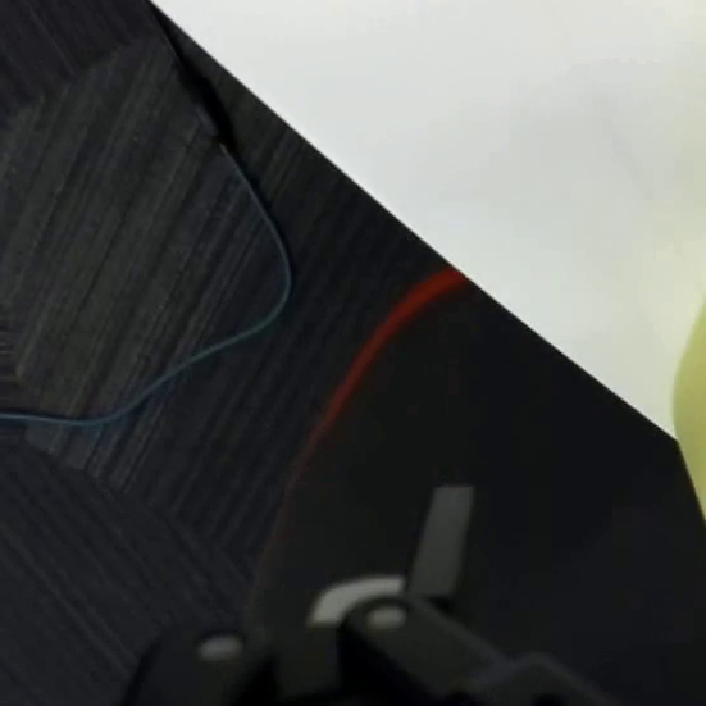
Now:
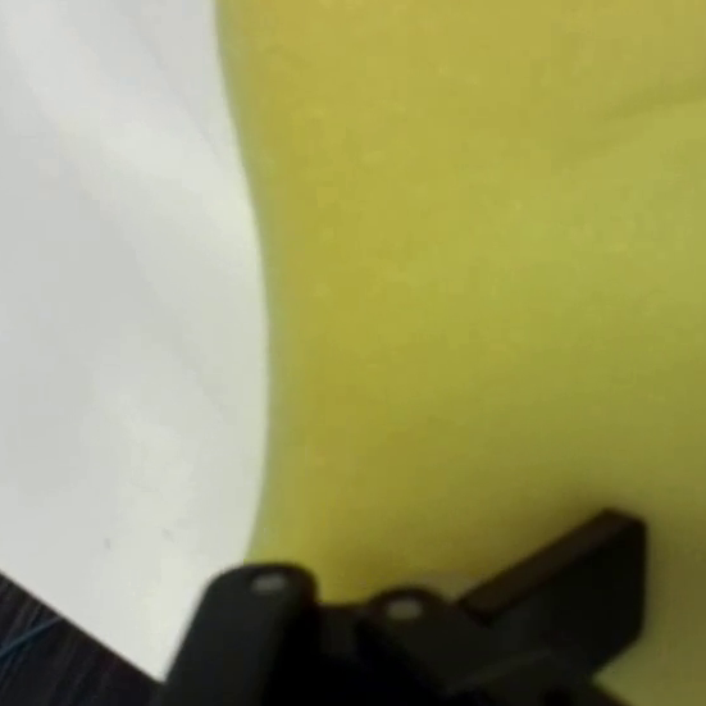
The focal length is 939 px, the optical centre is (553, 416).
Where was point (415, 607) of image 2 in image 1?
on the gripper
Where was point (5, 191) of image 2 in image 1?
[519, 43]
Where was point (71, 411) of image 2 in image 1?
[547, 197]
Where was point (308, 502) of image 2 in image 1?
out of view
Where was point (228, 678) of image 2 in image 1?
on the gripper
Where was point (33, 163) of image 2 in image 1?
[539, 24]
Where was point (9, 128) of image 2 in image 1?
out of view
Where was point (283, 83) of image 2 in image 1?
out of view
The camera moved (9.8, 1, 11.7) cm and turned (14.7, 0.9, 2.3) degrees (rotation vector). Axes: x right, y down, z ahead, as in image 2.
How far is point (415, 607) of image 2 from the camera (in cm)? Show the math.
Same point in image 1: it moves with the camera, so can't triangulate
Estimated depth ≈ 11.6 cm
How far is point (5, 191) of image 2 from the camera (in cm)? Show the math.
Same point in image 1: (519, 43)
Lens distortion: small
Corrected for the turn = (519, 43) rotated by (-14.7, -0.9, -2.3) degrees = (497, 303)
Disparity in x = 497 - 5 = 492 px
Pixels from centre = 497 - 553 = -56 px
Depth = (focal length * move right - pixels from centre * move ahead) / disparity = (939 * 9.8 - (-56) * 11.7) / 492 = (9202.2 - (-655.2)) / 492 = 9857.4 / 492 = 20.0 cm
